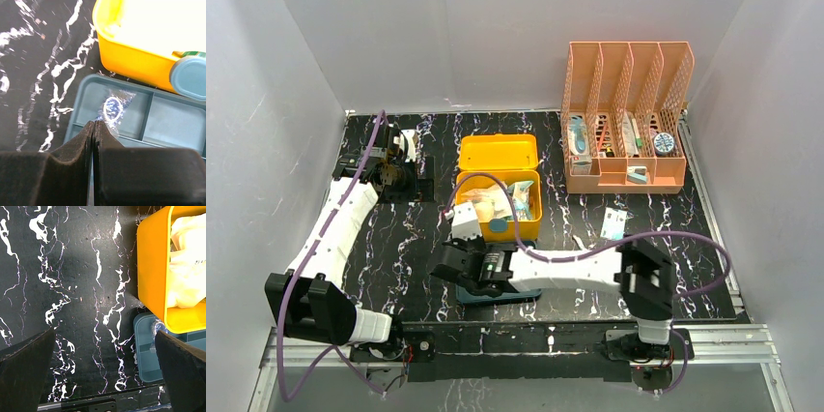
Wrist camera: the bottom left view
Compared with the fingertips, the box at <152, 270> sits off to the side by 6cm to the right.
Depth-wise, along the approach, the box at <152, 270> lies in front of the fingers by 11cm.
